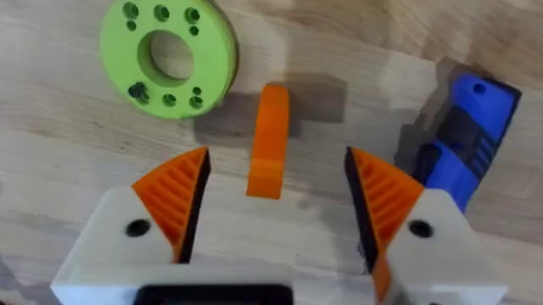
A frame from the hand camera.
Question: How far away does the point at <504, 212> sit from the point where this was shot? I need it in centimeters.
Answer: About 28.7 cm

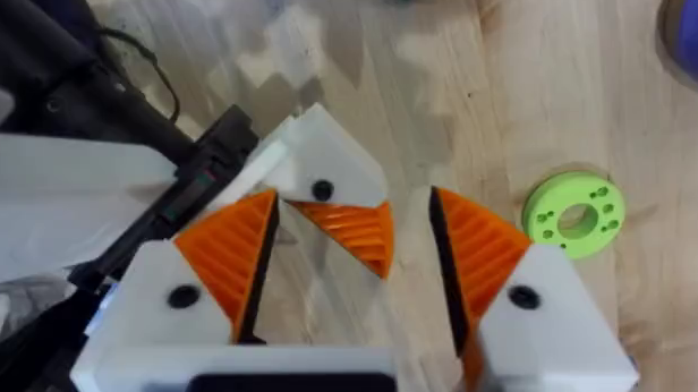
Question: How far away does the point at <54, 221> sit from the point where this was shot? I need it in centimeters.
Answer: About 13.6 cm

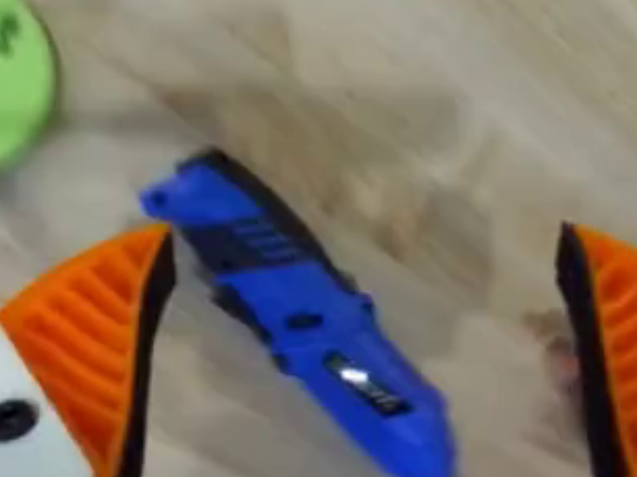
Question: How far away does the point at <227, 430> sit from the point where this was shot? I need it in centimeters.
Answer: About 38.9 cm

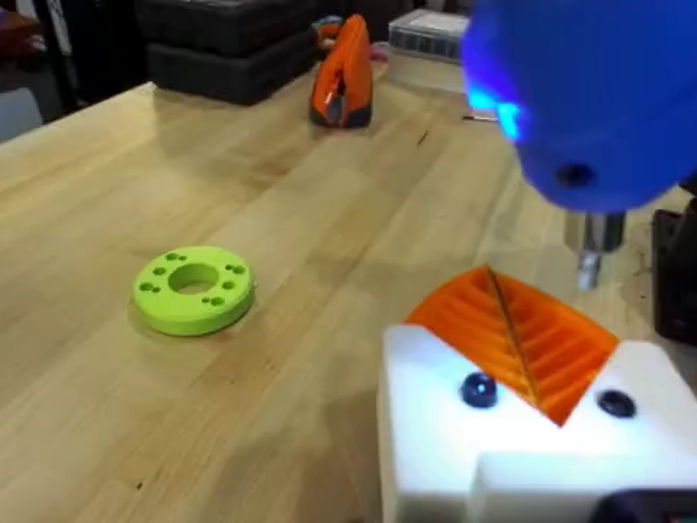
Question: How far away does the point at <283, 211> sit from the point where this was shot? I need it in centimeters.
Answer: About 53.0 cm

